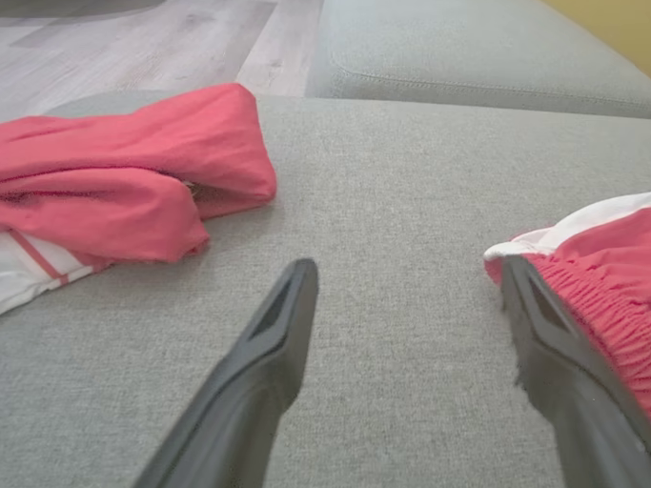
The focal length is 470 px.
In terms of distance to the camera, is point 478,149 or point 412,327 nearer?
point 412,327

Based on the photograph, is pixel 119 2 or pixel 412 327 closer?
pixel 412 327

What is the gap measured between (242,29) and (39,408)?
174.6 centimetres

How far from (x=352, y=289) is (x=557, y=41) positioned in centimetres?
68.3

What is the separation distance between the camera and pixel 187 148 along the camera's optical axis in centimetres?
25.5

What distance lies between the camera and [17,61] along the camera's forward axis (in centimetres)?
138.7

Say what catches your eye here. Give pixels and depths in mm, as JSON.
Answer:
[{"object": "grey sofa seat", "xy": [445, 29], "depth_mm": 670}, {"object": "waistband", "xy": [616, 334], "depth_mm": 163}]

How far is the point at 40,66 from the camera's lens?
1.366 m

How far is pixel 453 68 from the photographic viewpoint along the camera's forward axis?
60.5 centimetres

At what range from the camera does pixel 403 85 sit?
1.976ft

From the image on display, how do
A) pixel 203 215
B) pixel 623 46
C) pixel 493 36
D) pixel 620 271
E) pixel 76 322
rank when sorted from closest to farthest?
pixel 620 271
pixel 76 322
pixel 203 215
pixel 493 36
pixel 623 46

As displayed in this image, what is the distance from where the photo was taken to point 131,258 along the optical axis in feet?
0.772

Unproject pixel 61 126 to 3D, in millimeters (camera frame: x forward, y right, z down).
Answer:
(329, -173, -79)

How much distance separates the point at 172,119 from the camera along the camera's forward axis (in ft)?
0.894

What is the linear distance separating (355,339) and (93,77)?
4.492 ft

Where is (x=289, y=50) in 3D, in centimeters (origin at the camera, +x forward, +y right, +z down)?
(157.2, -12.8, -65.9)

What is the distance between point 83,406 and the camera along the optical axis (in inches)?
8.11

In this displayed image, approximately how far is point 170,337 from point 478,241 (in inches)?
6.58
